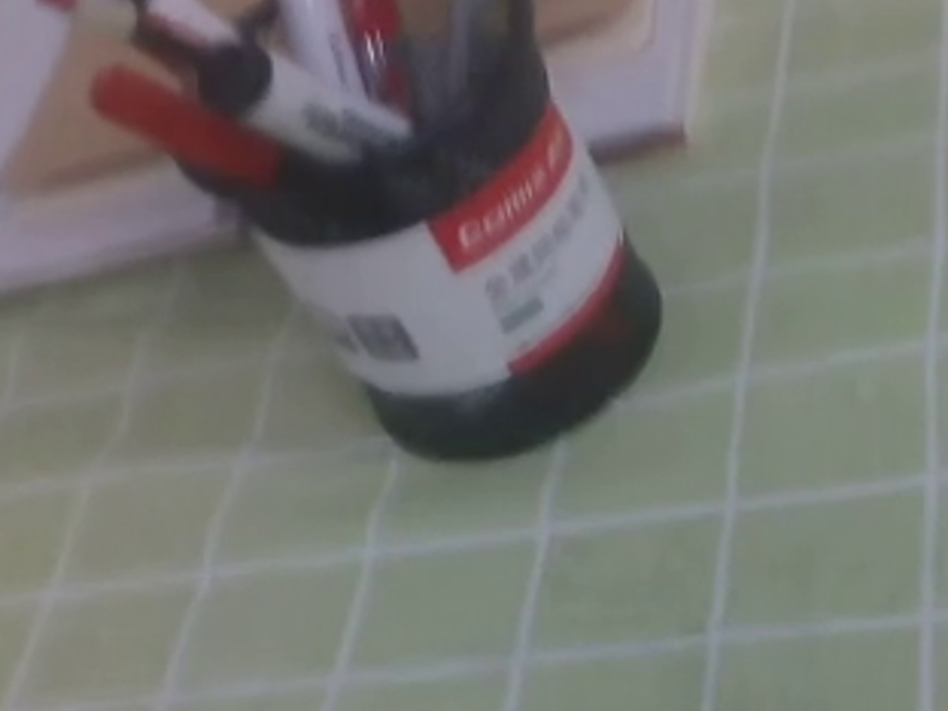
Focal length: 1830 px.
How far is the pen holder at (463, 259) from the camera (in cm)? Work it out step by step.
Physical span ≈ 7.5 cm
Edges: (333, 336), (587, 157)
Apparent span = √((587 - 333)² + (336 - 157)²) = 311 px
Depth = focal length · physical span / apparent span = 1830 · 7.5 / 311 = 44.1 cm
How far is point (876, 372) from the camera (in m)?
0.44
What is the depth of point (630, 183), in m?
0.52
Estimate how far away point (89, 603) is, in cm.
48.7
